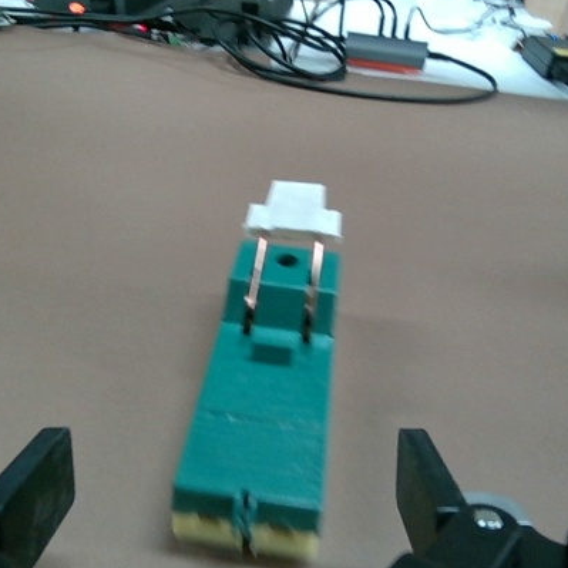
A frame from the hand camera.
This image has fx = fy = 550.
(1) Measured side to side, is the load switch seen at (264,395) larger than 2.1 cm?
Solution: yes
